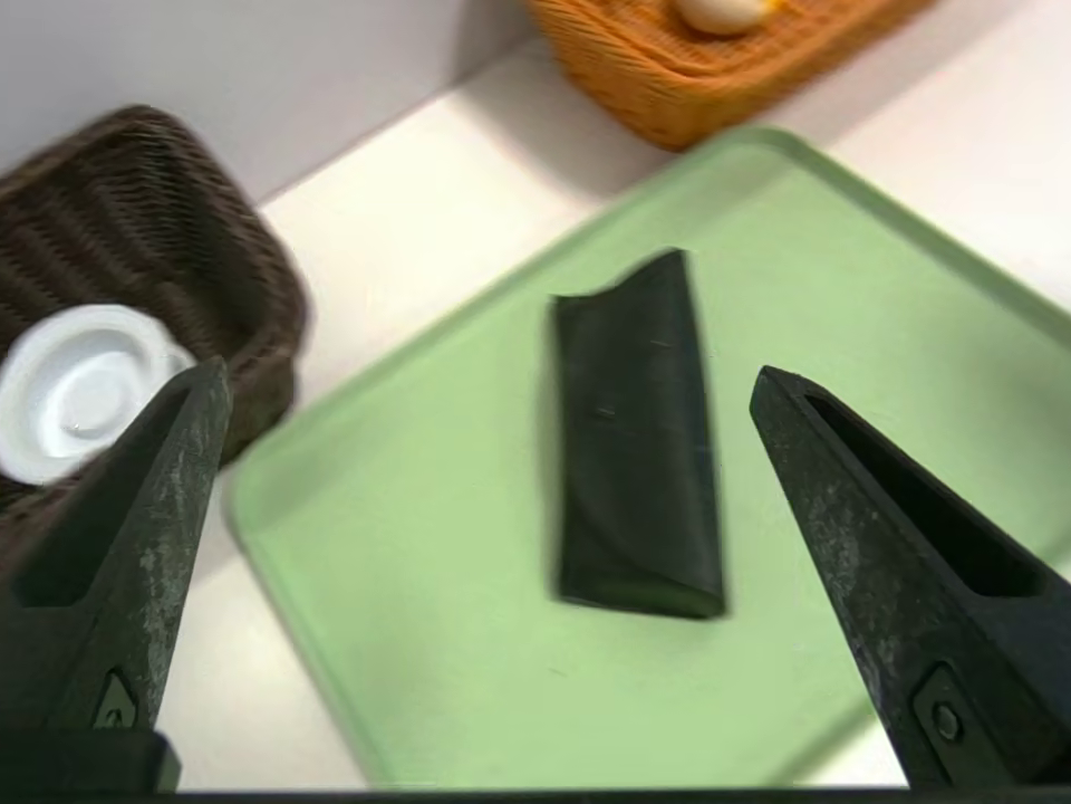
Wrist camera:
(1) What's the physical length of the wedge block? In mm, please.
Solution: 158 mm
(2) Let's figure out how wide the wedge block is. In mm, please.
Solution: 69 mm
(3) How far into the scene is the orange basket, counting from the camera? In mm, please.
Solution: 352 mm
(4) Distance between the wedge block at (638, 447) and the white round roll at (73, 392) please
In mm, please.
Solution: 292 mm
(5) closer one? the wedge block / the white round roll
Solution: the wedge block
